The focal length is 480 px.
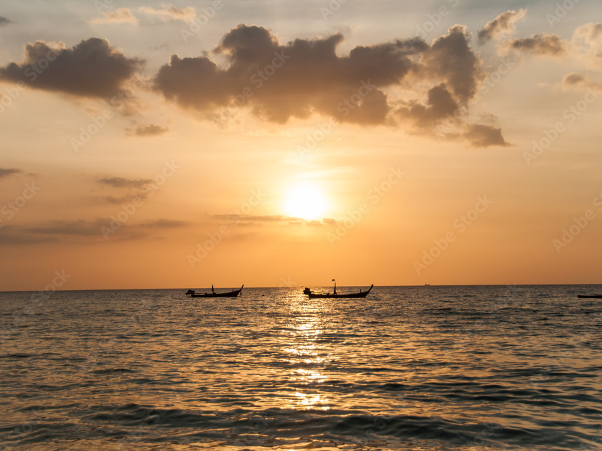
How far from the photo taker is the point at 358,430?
55.3ft

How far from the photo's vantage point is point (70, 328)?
57831mm

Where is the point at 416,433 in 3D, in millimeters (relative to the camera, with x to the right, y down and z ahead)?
(3981, 7185, 16691)

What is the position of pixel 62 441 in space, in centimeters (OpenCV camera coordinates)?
(-794, 721, 1583)

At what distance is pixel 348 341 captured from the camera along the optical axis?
140ft

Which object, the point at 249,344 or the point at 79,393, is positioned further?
the point at 249,344

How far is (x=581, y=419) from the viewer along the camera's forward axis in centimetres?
1824

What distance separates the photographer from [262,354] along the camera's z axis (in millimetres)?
34649

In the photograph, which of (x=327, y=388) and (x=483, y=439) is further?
(x=327, y=388)

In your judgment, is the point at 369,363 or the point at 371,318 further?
the point at 371,318

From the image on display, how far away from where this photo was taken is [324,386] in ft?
77.7

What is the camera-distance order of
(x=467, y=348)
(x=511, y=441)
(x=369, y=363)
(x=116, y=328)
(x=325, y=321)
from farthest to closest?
(x=325, y=321) > (x=116, y=328) > (x=467, y=348) > (x=369, y=363) > (x=511, y=441)

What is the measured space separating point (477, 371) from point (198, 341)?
25.0 m

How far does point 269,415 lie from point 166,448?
4.55 m

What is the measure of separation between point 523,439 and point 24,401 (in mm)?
20037

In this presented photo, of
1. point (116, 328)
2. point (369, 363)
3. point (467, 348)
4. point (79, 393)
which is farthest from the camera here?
point (116, 328)

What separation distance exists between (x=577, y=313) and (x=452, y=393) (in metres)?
66.0

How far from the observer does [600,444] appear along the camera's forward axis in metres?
15.5

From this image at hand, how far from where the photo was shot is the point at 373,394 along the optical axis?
21830 millimetres

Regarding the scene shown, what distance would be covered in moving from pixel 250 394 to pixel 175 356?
13508 millimetres

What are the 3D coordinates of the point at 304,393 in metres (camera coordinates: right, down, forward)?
(0.15, 7.74, 22.06)

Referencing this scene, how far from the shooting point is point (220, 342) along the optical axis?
1652 inches

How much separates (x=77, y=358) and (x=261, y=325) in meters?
30.3
